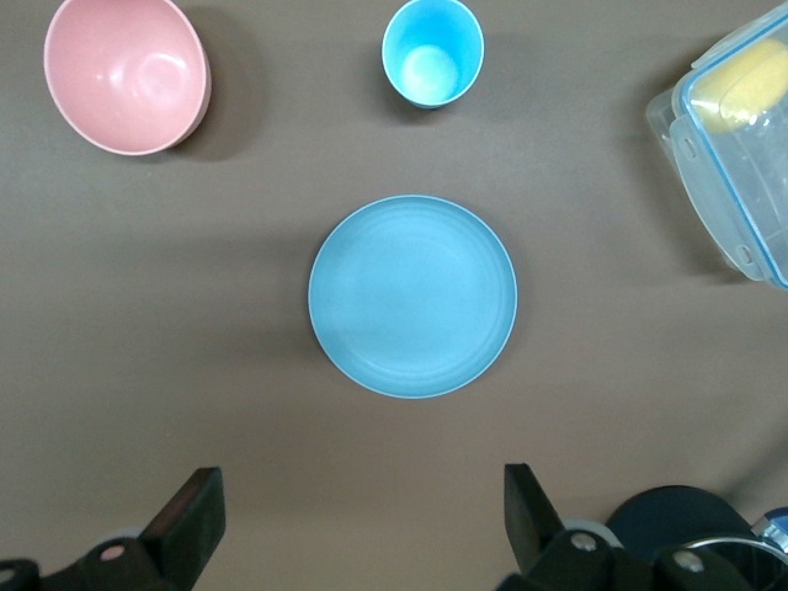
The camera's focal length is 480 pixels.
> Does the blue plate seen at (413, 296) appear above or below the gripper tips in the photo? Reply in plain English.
The blue plate seen at (413, 296) appears above the gripper tips in the photo.
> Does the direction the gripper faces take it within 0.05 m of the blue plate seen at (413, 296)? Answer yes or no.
yes
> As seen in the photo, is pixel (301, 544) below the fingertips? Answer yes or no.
Yes.
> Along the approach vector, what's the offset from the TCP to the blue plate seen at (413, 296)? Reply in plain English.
Looking down the gripper's axis, the fingertips are behind the blue plate seen at (413, 296) by 31.7 cm.
